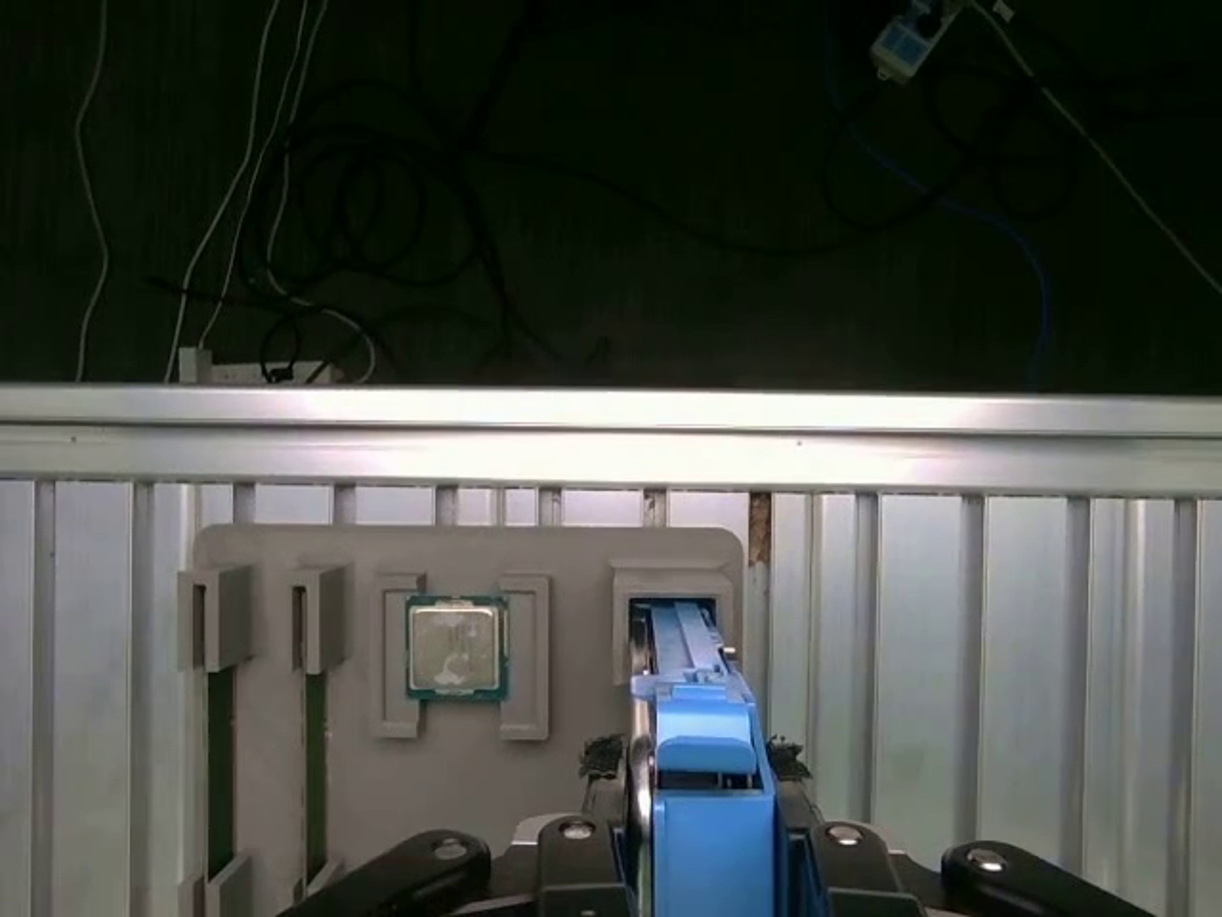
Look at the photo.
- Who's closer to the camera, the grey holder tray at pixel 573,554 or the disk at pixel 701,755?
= disk
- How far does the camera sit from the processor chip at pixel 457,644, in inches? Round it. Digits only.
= 11
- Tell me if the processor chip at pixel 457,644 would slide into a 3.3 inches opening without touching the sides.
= yes
